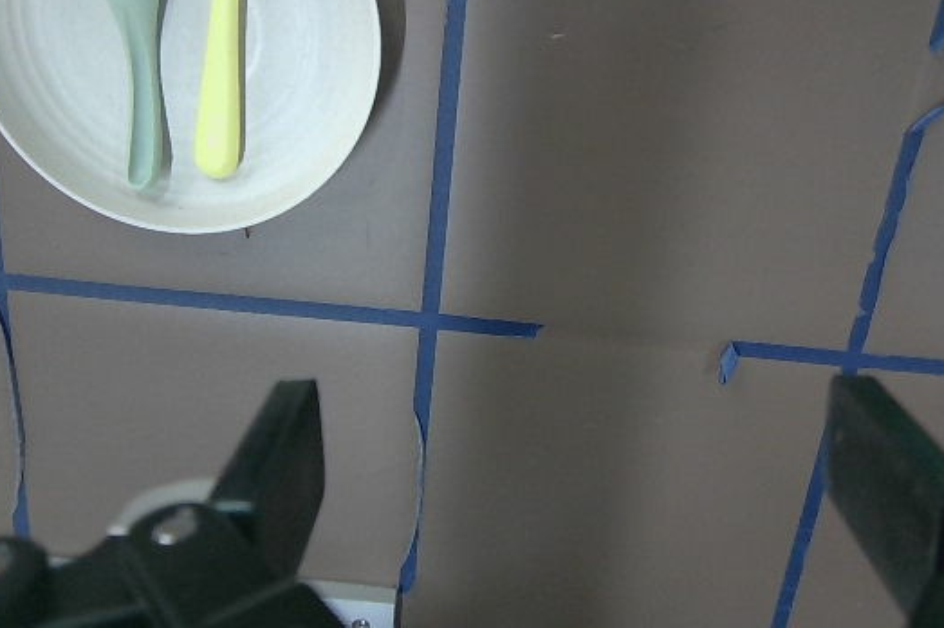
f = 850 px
Q1. Sliding the plate at (40, 42) straight sideways out of the frame, which way is the shorter trip, left or right?
A1. left

Q2. For someone looking through this camera's viewfinder, is the plate at (40, 42) on their right or left?
A2. left

